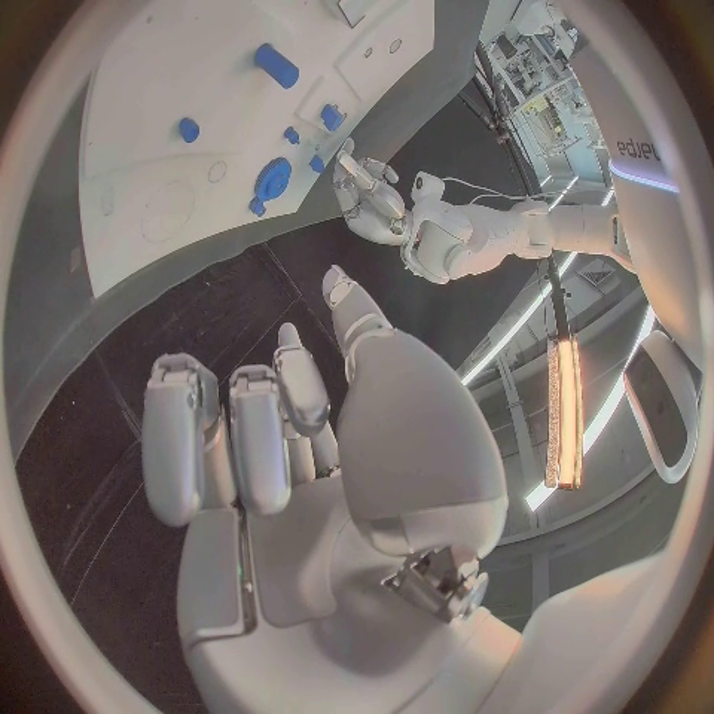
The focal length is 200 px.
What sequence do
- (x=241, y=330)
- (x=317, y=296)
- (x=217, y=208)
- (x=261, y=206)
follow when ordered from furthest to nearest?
(x=317, y=296) > (x=241, y=330) > (x=261, y=206) > (x=217, y=208)

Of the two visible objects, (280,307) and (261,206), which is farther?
(280,307)

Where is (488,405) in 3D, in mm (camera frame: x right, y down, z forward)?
(1952, 553, 2387)

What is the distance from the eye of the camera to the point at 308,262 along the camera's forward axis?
909mm

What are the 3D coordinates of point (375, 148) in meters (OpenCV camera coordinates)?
(0.070, -0.456, 0.432)

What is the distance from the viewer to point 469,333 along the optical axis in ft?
3.878

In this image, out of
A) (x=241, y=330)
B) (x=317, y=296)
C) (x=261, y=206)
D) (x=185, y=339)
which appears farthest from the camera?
(x=317, y=296)

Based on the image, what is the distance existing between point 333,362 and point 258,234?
70.2 cm

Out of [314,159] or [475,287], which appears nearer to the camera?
[314,159]

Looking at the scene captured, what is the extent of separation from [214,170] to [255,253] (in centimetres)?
72.3

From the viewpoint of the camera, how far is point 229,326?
2.334ft

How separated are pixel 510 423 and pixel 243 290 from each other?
303.0 centimetres

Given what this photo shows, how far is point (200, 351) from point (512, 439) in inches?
126.30

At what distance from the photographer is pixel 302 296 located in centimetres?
94.5

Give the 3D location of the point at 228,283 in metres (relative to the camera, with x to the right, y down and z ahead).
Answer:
(-0.489, -0.236, 0.700)

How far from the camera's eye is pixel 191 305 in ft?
1.931

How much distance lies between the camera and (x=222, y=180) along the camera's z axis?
17.4 centimetres

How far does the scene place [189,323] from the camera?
1.925 feet

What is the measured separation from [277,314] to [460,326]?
1.074 metres

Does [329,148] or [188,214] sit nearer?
[188,214]

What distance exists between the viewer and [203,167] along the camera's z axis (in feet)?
0.445

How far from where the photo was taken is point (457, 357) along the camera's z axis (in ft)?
4.010

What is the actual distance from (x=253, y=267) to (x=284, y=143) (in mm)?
673
